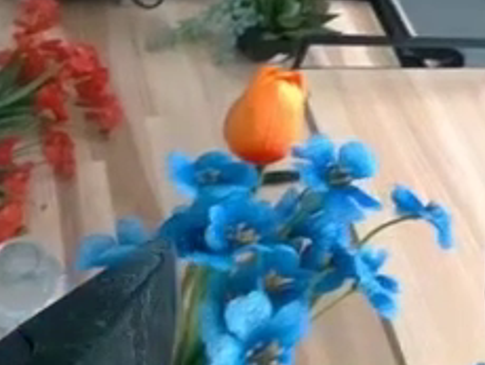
The real width of the orange tulip is roughly 32 millimeters.
From the viewpoint of this photo, the orange tulip is 285 millimeters away.
